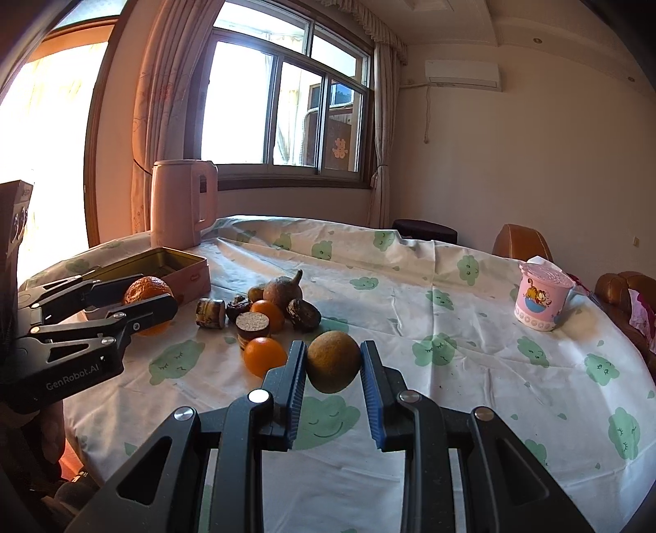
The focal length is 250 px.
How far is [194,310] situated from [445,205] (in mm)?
2480

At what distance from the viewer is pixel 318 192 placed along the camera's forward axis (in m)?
1.854

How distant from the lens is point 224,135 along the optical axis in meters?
1.224

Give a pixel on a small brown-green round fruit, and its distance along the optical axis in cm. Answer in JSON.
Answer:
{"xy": [333, 363], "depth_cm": 10.2}

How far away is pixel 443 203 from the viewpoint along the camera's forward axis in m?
2.247

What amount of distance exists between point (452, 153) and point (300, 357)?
2614mm

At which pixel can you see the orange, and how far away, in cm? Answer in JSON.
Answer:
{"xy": [148, 289], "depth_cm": 14.3}

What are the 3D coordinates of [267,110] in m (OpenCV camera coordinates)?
(-0.420, -1.150, 1.359)

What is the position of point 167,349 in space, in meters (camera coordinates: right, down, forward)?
(-0.166, 0.068, 0.210)

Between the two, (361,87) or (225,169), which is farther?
(361,87)

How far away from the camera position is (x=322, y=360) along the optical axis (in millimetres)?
103

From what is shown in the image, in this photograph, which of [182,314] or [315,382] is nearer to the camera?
[315,382]

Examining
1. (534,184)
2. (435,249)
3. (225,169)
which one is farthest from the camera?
(534,184)

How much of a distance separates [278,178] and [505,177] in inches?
78.61

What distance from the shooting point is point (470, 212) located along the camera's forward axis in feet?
6.861

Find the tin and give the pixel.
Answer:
(181, 263)

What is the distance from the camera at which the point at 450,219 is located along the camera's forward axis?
2.241 m

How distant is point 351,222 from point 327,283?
77.90 inches

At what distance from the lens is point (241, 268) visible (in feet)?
1.394

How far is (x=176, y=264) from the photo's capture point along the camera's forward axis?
0.375m
